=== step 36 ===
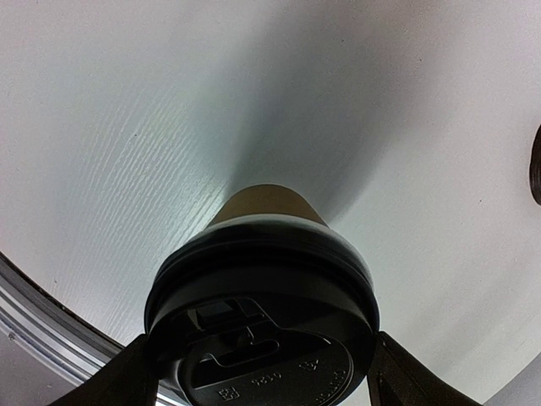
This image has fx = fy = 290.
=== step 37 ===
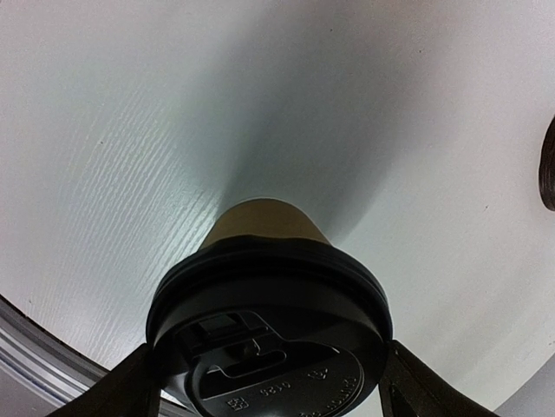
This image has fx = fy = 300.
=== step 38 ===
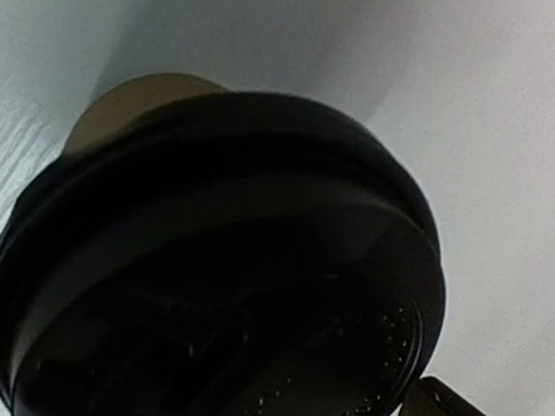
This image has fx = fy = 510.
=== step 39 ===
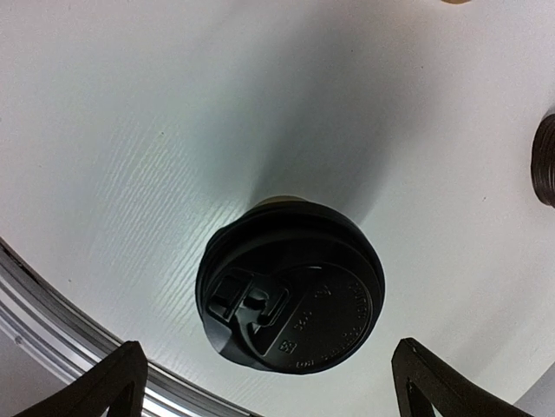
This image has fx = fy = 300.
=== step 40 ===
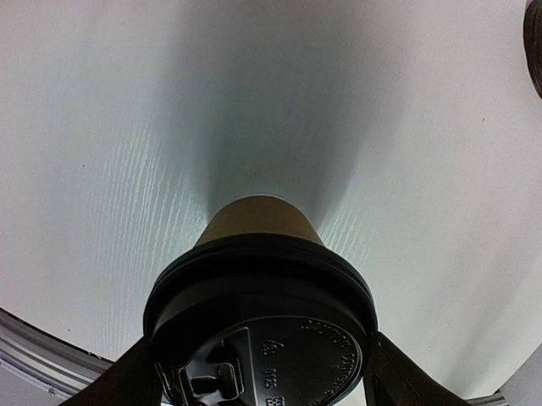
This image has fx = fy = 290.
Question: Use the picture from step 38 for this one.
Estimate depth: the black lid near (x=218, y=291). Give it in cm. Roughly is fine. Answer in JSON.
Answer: {"value_cm": 7}

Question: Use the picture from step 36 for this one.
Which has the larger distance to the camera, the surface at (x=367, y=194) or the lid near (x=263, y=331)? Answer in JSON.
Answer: {"value": "surface at (x=367, y=194)"}

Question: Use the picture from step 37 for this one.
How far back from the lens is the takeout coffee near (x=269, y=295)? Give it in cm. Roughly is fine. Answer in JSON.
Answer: {"value_cm": 7}

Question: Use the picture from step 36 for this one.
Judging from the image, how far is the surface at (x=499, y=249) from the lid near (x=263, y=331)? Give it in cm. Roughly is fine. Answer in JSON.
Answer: {"value_cm": 25}

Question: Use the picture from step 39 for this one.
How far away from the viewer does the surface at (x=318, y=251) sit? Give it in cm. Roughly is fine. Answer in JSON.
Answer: {"value_cm": 11}

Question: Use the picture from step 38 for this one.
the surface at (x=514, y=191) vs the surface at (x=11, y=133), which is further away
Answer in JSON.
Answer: {"value": "surface at (x=514, y=191)"}

